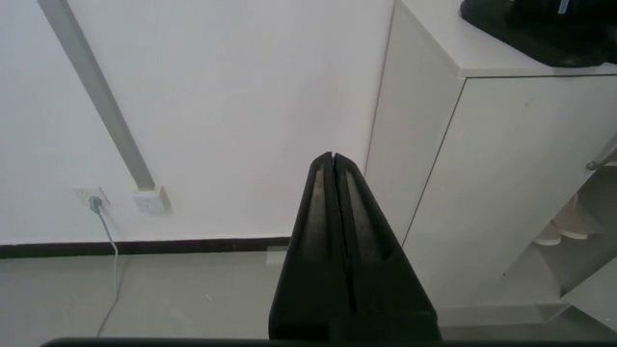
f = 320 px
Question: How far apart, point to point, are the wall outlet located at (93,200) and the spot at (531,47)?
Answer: 0.858 m.

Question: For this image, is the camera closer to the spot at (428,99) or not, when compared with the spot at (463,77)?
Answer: Nope.

